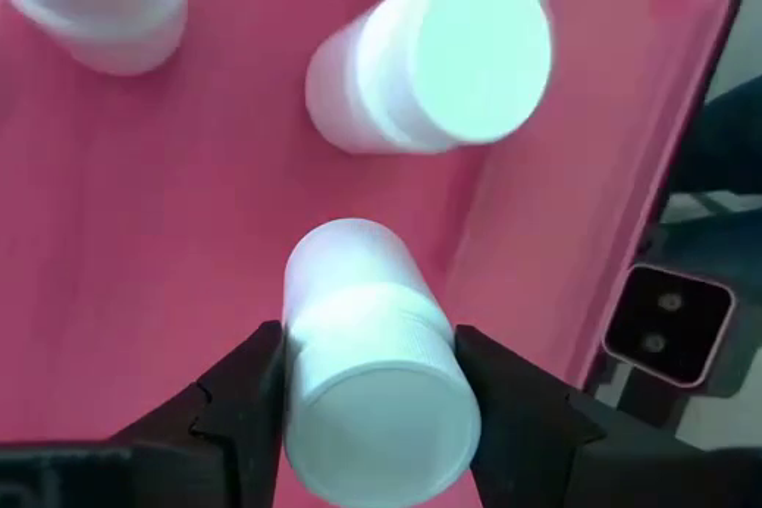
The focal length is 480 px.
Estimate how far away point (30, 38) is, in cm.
13.3
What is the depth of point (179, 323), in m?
0.165
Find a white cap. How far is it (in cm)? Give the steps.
Position in the image: (382, 408)
Endpoints: (289, 364), (457, 364)
Apparent span = 457 - 289 = 168 px
Actual span: about 3.1 cm
Distance from the camera = focal length * actual span / apparent span = 480 * 3.1 / 168 = 8.9 cm
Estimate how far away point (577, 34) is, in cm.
16.2
